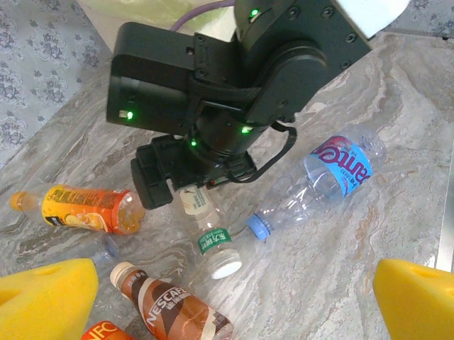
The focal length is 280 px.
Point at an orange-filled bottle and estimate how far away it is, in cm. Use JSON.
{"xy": [85, 209], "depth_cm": 36.8}
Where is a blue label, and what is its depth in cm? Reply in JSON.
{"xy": [333, 170], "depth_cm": 33.5}
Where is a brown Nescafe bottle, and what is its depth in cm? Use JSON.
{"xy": [167, 304], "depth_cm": 28.9}
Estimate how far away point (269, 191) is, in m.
0.384
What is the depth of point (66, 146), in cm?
52.3
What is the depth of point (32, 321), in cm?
6.6
